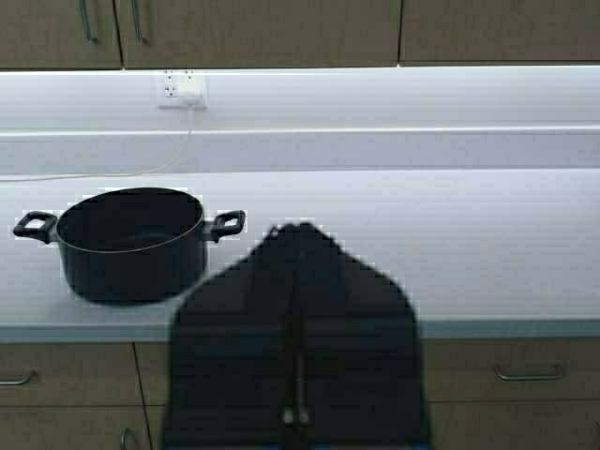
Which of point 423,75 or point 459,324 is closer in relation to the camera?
point 459,324

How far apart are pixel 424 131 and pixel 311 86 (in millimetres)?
244

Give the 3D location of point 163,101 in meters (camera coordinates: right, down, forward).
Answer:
(-0.319, -0.214, 1.190)

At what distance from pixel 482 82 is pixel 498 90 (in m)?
0.038

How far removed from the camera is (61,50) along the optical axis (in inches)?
32.84

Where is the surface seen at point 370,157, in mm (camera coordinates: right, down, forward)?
(93, -109, 1243)

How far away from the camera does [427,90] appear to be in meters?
1.195

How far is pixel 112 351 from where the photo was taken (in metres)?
0.776

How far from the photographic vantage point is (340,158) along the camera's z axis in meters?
1.244

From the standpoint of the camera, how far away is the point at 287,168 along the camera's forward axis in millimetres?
1250

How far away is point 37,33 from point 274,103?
47.7 centimetres

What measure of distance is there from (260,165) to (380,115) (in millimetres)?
265

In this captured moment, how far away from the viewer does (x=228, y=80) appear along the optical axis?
1176mm

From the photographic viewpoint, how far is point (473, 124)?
1.231m

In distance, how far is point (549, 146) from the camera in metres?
1.251

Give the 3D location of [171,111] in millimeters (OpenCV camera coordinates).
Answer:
(-307, -197, 1200)

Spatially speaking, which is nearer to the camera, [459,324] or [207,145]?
[459,324]

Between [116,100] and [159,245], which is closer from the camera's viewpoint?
[159,245]

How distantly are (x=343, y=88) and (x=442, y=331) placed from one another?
0.568 m

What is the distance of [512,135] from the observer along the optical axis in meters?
1.236

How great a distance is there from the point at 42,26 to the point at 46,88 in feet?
1.277
